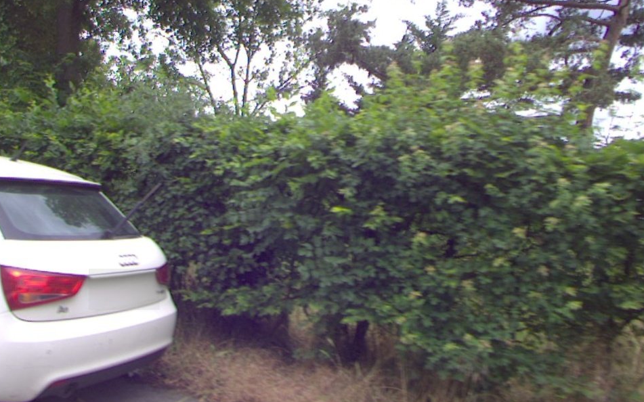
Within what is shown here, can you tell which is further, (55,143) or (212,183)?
(55,143)

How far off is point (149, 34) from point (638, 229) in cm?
1375

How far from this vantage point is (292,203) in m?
4.62

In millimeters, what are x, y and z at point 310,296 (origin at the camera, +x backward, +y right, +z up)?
(-4530, -84, -618)

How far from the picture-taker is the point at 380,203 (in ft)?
14.0

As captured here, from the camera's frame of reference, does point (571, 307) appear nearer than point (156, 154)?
Yes

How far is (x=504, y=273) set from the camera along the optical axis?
13.7ft

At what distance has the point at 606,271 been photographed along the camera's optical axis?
375 cm

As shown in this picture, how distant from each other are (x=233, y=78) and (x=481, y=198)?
14.4m

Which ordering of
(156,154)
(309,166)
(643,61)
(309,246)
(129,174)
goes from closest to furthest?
1. (643,61)
2. (309,166)
3. (309,246)
4. (156,154)
5. (129,174)

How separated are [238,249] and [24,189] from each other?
1662 millimetres

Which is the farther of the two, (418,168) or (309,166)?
(309,166)

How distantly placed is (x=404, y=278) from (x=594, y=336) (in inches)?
43.6

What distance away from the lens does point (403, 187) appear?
416 centimetres

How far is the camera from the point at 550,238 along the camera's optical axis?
12.6 feet

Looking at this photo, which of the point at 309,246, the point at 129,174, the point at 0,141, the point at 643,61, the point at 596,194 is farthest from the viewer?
the point at 0,141

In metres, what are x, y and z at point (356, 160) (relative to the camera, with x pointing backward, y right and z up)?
(-4.31, 0.22, 0.25)

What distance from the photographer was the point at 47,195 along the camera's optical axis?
12.8ft

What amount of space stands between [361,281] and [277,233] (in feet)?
2.20

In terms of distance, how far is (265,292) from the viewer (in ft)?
14.9

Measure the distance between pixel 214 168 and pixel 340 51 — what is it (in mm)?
7446

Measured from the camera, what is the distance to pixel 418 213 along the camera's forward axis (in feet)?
14.1

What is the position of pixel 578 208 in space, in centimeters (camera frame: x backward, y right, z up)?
(-359, 133, -4)
